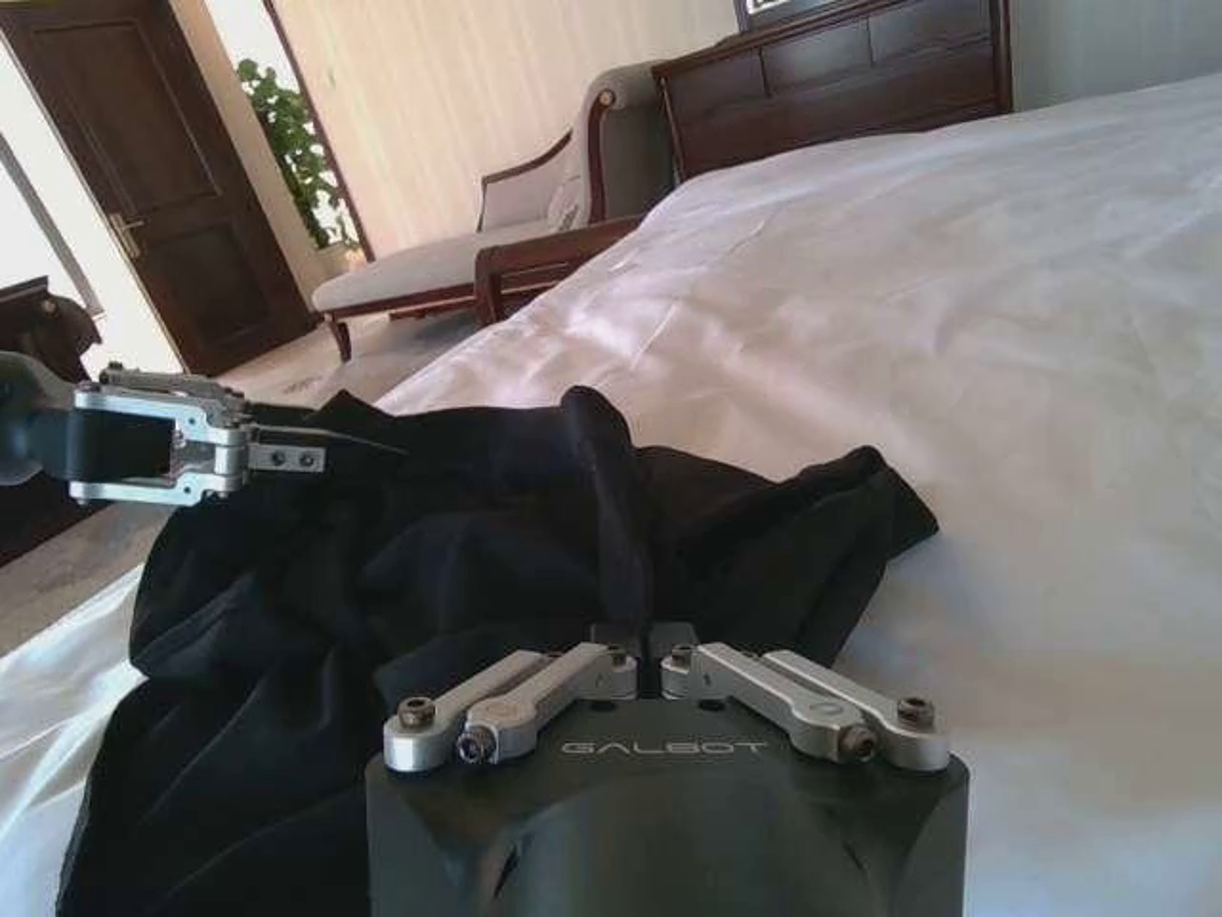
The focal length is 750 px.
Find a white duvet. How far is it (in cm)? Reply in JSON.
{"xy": [982, 300], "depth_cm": 49.0}
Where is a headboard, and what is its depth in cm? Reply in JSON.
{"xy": [850, 67], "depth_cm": 246.5}
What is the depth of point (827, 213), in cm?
81.3
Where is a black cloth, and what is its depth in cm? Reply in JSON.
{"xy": [302, 602], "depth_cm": 30.5}
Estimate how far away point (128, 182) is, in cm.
394.8
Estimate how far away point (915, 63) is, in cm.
238.6
